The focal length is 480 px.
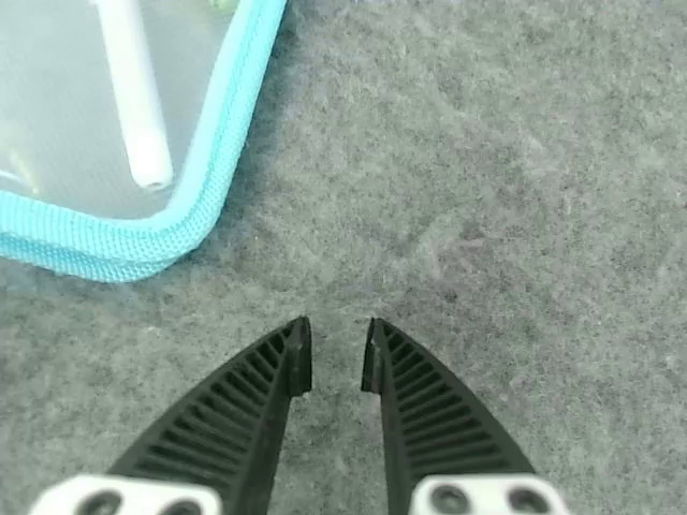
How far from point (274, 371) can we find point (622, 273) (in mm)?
139

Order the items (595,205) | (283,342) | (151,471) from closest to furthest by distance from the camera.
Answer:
(151,471) < (283,342) < (595,205)

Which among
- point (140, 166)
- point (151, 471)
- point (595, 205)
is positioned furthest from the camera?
point (595, 205)

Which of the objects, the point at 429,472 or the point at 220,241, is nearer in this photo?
the point at 429,472

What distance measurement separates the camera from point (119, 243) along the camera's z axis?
0.128 metres

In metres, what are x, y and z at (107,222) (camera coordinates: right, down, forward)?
(-0.064, -0.009, 0.128)

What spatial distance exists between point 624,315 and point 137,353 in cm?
16.5

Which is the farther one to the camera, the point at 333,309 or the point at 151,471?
the point at 333,309

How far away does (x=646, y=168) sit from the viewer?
0.196 metres

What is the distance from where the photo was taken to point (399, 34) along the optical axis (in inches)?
7.28

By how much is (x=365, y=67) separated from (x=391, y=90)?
0.013 meters

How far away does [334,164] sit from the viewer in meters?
0.165

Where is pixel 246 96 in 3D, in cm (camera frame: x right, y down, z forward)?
(-3.3, -5.0, 15.0)

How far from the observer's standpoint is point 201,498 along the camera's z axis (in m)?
0.071

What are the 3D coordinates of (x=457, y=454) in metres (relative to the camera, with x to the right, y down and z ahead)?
(0.019, 0.035, 0.086)

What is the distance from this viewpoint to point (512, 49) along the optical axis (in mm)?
196

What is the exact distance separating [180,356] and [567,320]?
5.10 inches

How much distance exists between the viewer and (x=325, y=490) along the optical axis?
0.141m

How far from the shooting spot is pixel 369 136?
17.1cm

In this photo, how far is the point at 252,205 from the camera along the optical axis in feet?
0.511

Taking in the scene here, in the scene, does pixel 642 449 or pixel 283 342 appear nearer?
pixel 283 342

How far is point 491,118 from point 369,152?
0.170ft
